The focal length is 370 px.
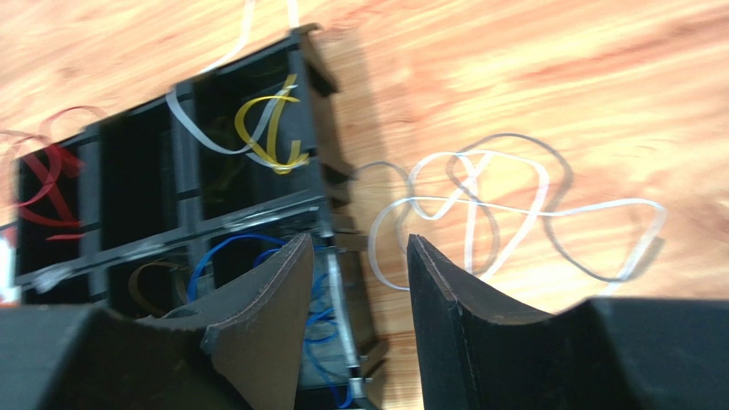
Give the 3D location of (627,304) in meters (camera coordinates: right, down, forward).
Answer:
(0.025, 0.009, 0.034)

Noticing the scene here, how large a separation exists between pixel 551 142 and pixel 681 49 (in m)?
0.106

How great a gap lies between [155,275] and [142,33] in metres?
0.316

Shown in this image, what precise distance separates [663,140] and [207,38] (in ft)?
1.494

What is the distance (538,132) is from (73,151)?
0.510m

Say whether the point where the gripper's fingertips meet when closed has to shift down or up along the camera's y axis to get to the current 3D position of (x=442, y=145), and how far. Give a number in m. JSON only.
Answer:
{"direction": "up", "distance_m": 0.067}

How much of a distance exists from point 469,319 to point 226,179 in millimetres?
306

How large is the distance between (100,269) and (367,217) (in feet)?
0.821

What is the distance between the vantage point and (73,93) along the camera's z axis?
505 millimetres

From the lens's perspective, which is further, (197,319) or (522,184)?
(522,184)

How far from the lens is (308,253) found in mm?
143

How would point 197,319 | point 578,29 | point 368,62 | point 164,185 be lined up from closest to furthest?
point 197,319, point 578,29, point 368,62, point 164,185

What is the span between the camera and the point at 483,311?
74 mm

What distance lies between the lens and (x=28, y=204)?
0.394 metres

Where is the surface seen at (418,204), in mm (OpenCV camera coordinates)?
(51, 0, 319)

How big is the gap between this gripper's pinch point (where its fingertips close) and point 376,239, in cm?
18.1

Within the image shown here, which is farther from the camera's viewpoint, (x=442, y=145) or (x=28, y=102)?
(x=28, y=102)

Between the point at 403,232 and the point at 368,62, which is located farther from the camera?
the point at 368,62

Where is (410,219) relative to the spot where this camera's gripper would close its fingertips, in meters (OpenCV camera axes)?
(0.045, -0.004, 0.170)

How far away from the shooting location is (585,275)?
0.269m

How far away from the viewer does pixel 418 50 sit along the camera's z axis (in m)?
0.334

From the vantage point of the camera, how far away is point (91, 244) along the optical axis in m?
0.335

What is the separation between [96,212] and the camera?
1.116 ft

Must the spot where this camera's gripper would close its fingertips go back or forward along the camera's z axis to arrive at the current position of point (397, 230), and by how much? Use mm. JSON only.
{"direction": "forward", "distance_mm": 173}

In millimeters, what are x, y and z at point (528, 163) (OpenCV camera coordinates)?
(135, -32, 291)

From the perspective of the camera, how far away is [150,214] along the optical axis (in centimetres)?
39.2

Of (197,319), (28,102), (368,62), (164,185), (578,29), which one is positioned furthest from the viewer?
(28,102)
